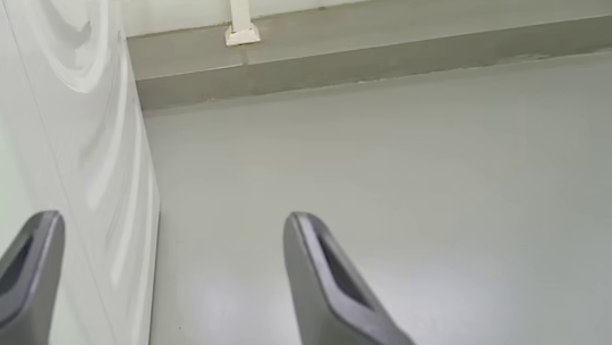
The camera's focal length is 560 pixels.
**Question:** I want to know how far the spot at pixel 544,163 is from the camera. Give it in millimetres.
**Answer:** 888 mm

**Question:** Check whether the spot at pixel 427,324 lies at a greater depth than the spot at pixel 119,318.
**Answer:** yes

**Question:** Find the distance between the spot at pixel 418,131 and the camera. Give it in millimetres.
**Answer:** 971 mm

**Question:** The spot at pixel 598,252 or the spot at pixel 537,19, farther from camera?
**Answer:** the spot at pixel 537,19

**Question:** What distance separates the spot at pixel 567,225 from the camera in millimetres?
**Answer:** 787 mm

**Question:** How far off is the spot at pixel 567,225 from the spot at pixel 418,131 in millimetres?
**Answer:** 263 mm

